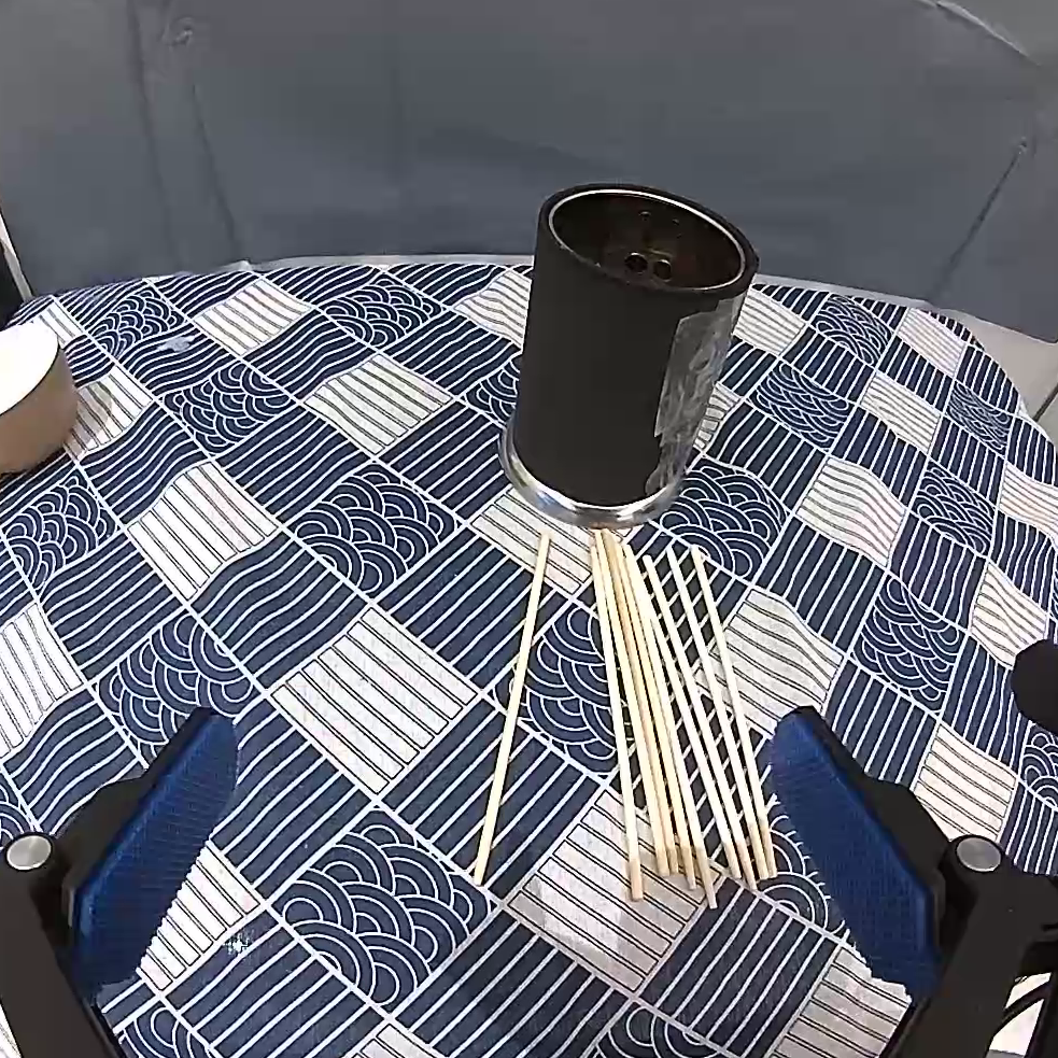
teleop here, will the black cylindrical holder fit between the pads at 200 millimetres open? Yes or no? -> Yes
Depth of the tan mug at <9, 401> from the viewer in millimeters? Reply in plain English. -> That's 325 millimetres.
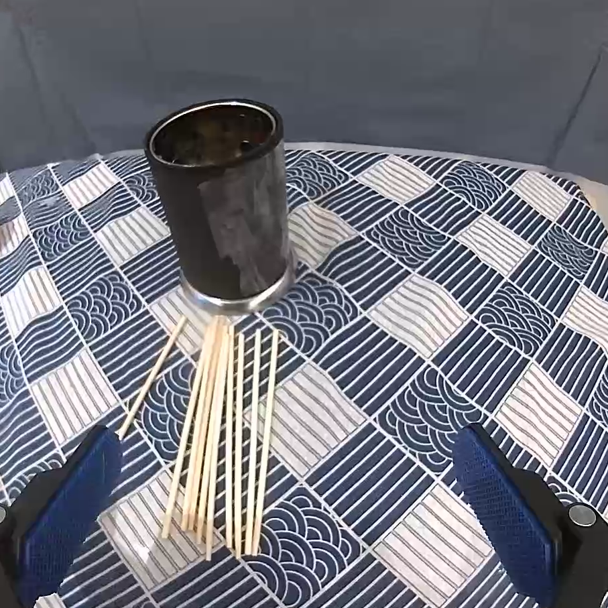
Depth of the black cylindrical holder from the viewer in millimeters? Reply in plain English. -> That's 279 millimetres.
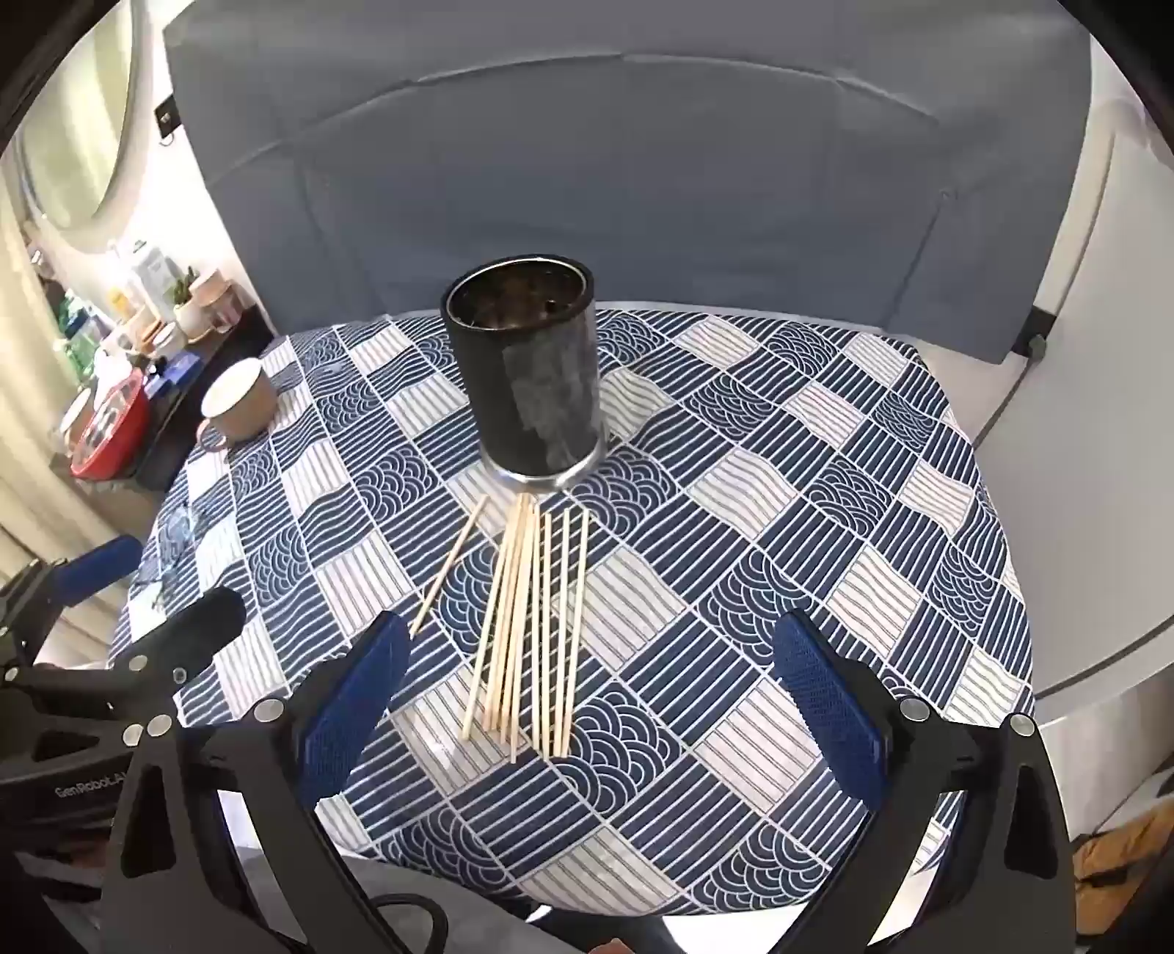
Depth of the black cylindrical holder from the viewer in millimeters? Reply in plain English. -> That's 330 millimetres.
